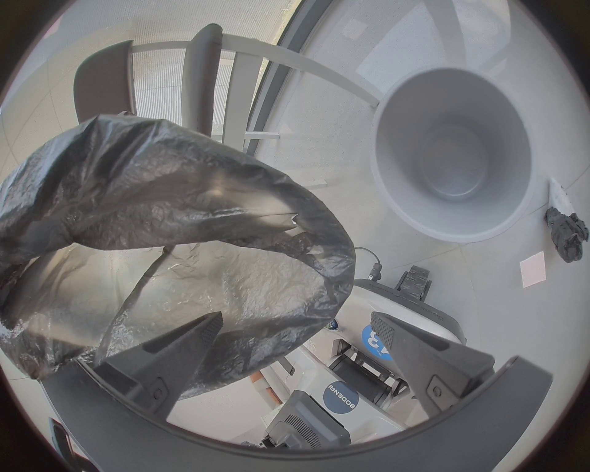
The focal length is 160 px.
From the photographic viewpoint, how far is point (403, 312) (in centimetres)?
25.7

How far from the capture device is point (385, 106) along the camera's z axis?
16.1 centimetres

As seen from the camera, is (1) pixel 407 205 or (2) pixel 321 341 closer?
(1) pixel 407 205

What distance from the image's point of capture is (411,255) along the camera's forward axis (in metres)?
0.41

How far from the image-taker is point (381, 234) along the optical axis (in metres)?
0.48

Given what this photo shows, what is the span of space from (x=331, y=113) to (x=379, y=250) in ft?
1.64

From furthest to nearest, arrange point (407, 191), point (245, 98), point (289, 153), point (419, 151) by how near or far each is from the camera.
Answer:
point (289, 153)
point (419, 151)
point (407, 191)
point (245, 98)

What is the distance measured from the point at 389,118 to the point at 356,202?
1.152ft

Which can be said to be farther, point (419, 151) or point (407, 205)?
point (419, 151)

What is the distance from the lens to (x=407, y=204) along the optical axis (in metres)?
0.21

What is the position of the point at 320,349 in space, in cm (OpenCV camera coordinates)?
(9.5, 41.3, 50.3)

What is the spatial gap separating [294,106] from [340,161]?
0.34 meters

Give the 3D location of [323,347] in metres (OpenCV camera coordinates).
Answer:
(0.102, 0.390, 0.486)

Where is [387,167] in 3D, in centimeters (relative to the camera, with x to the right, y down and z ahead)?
(14.5, -10.7, 21.7)

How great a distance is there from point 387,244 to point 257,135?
0.69 m

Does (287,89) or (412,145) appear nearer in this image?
(412,145)

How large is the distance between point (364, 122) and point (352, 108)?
0.07 metres

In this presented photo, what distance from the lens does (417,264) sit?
1.315 feet

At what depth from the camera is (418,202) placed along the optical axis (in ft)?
0.75

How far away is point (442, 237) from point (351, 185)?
1.278ft

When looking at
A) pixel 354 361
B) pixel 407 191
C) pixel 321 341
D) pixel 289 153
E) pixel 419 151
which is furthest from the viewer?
pixel 289 153

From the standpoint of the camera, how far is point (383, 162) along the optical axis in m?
0.21

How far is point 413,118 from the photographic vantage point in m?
0.19
